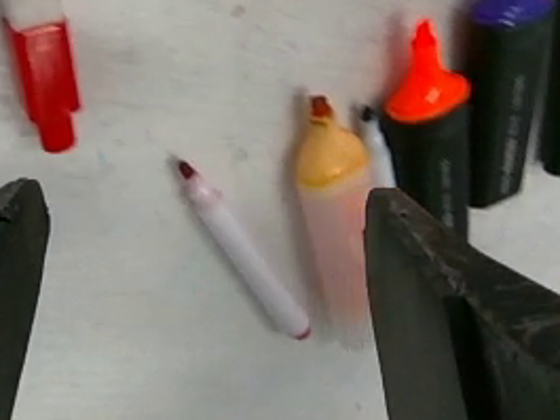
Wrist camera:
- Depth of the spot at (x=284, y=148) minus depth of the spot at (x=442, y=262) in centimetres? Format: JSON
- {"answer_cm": 13.9}
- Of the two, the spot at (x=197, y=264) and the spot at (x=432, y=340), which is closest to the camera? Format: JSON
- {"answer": "spot at (x=432, y=340)"}
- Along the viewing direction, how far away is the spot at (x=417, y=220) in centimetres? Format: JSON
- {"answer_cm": 12.6}
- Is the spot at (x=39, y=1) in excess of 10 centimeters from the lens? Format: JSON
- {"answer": true}
